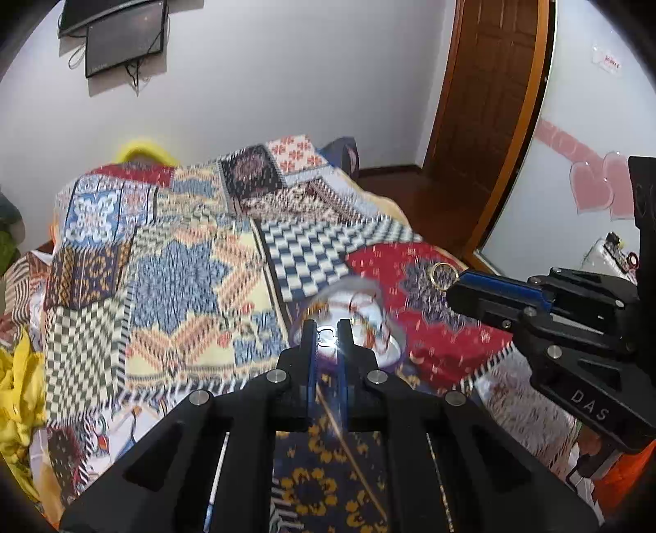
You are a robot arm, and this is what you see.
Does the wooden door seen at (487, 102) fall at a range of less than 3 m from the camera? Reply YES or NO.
YES
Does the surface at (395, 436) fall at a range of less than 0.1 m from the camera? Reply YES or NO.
YES
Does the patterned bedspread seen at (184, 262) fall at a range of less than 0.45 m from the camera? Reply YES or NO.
YES
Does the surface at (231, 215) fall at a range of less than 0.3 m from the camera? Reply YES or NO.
NO
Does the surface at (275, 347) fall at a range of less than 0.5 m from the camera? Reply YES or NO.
YES
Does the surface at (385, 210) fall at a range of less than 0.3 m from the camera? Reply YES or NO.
NO
